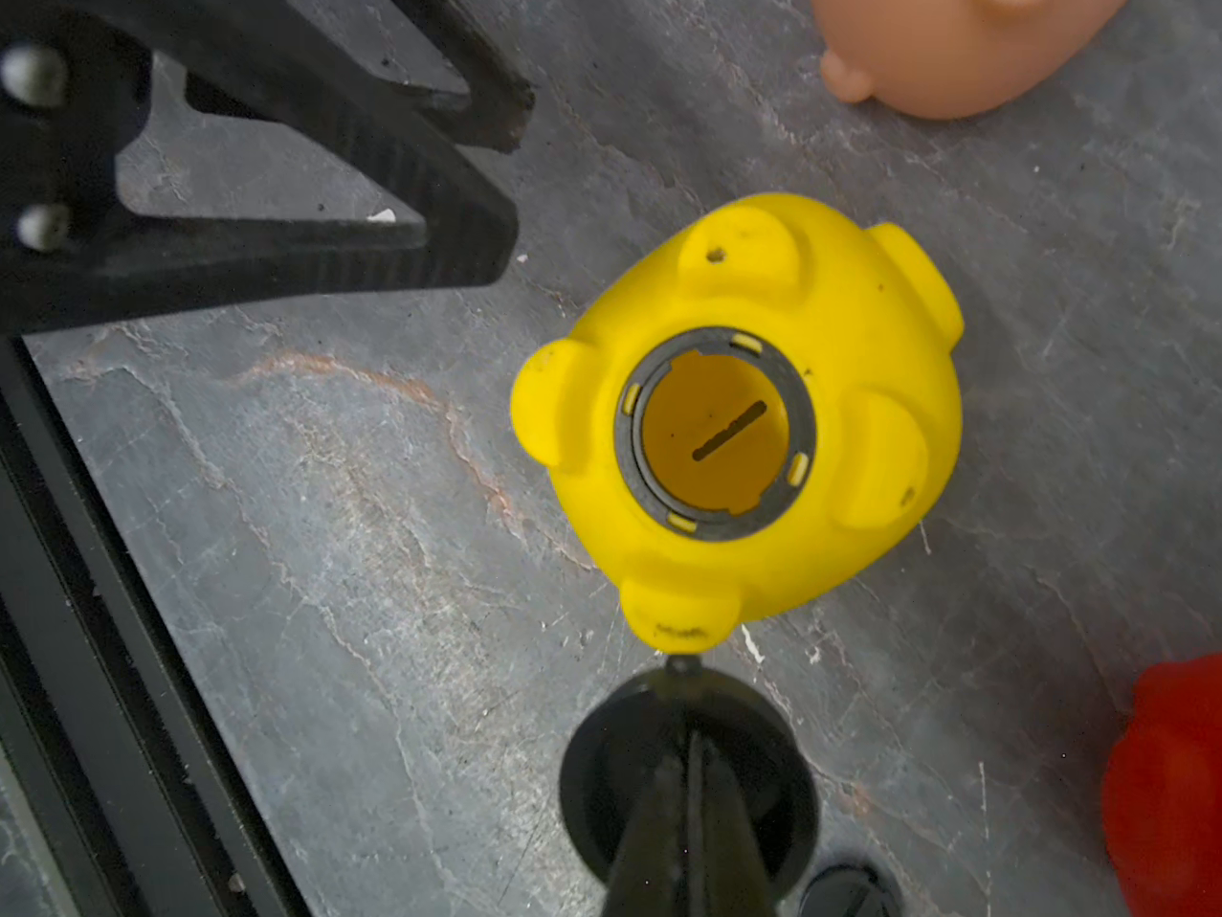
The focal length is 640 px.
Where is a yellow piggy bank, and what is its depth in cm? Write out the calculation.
Position in the image: (737, 415)
Edge pixels: (570, 520), (951, 292)
Span in pixels = √((951 - 570)² + (520 - 292)²) = 444 px
Physical span ≈ 10.9 cm
Distance from the camera = focal length · physical span / span in pixels = 640 · 10.9 / 444 = 15.7 cm
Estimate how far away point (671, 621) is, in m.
0.143
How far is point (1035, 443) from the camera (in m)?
0.242
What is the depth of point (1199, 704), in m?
0.187
